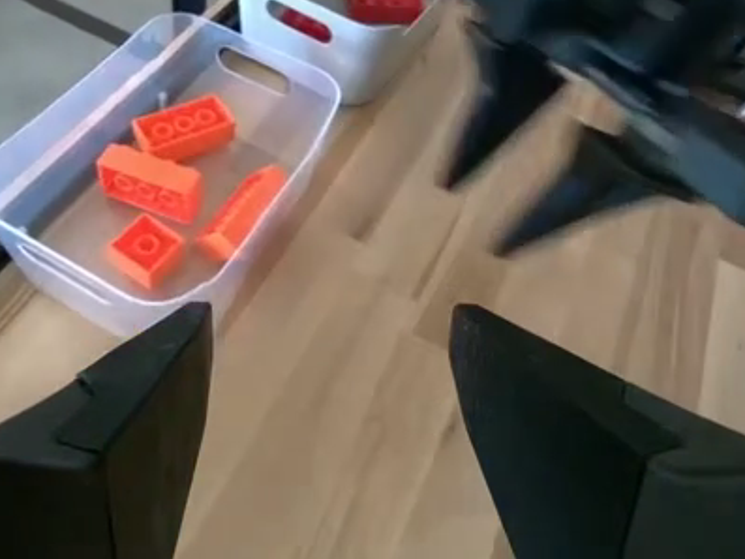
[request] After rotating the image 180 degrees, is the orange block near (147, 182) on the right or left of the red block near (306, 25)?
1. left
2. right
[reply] 2.
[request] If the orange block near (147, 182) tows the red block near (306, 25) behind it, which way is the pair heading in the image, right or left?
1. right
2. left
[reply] 2.
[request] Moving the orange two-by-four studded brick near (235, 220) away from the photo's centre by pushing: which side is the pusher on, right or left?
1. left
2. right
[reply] 2.
